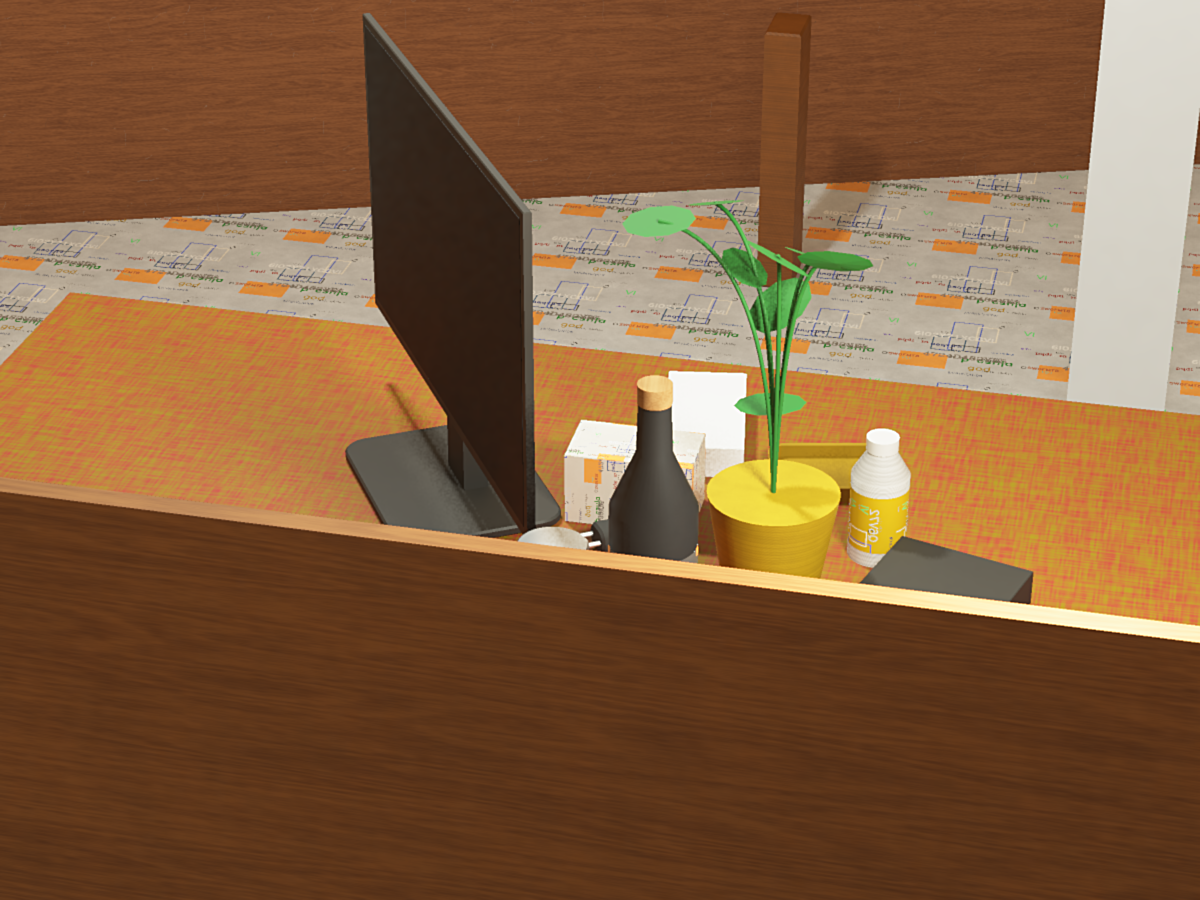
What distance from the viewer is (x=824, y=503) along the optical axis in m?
2.40

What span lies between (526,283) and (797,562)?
0.36m

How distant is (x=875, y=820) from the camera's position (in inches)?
75.31

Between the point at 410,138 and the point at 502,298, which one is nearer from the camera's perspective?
the point at 502,298

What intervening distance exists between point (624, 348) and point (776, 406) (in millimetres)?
2505

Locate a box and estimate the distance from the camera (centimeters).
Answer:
[711, 414], 270.6 centimeters

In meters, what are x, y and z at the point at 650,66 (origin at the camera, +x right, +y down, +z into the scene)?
(0.101, -0.770, 5.355)

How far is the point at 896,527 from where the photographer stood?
98.20 inches

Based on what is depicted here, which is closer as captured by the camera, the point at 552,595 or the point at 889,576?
the point at 552,595

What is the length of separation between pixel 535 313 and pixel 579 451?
2454 mm

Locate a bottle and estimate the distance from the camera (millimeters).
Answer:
(877, 499), 2475 millimeters

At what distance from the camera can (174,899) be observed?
210.8 cm

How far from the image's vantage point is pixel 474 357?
245.8 centimetres

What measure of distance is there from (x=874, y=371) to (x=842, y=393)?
1984 mm

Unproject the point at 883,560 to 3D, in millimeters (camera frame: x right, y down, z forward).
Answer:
(261, 102, 2455)

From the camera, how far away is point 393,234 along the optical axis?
2.69 m

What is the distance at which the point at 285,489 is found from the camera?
8.659ft

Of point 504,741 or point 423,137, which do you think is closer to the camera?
point 504,741

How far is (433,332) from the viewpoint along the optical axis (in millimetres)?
2592
